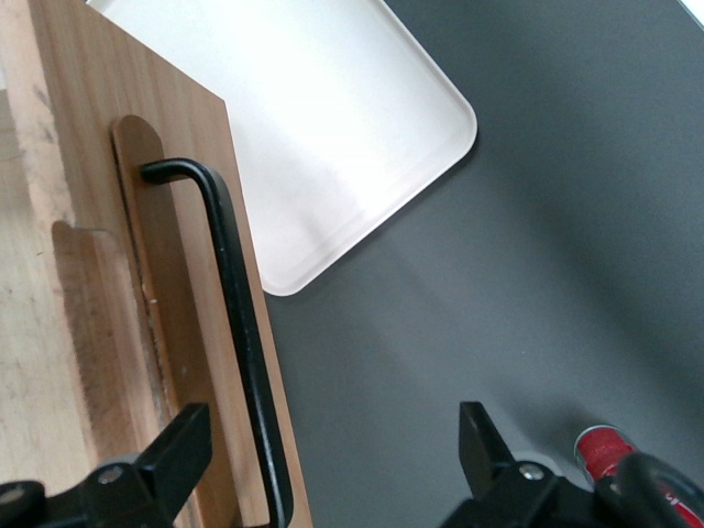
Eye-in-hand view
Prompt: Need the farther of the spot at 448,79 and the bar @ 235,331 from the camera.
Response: Comparing how far the spot at 448,79 and the bar @ 235,331 are from the camera, the farther is the spot at 448,79.

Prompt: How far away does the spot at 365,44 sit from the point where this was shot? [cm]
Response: Along the camera's viewing axis, the spot at 365,44 is 40.9 centimetres out.

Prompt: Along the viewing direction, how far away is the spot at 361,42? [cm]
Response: The depth of the spot at 361,42 is 40.9 centimetres.

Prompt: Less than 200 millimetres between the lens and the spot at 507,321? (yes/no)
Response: No.

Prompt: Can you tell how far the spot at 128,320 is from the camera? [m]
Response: Relative to the camera, the spot at 128,320 sits at a depth of 0.160 metres.

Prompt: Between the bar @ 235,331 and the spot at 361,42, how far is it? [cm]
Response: The vector from the spot at 361,42 to the bar @ 235,331 has a length of 34.7 centimetres.

